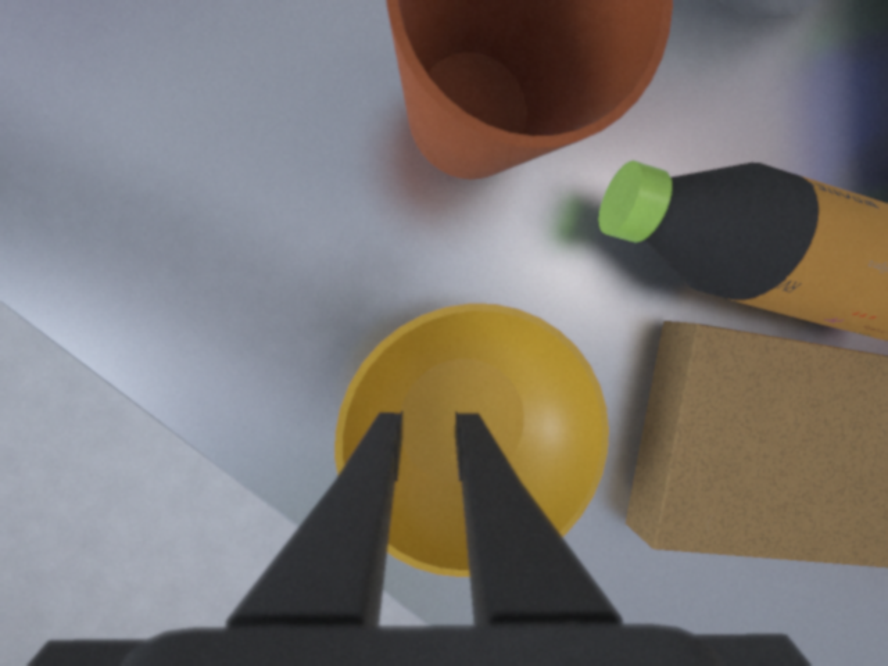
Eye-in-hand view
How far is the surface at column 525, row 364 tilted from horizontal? 42°
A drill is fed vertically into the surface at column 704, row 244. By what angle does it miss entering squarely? 48°
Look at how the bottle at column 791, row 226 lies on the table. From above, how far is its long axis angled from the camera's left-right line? 13°
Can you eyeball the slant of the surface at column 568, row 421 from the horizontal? 54°
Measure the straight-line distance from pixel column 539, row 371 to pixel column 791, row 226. 10.9 centimeters
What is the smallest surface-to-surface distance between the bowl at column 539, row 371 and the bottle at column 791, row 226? 4.6 centimeters
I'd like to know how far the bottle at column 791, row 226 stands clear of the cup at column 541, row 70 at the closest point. 3.2 centimeters
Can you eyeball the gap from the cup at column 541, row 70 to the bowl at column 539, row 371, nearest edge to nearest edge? 5.0 centimeters
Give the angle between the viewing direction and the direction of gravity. 10°
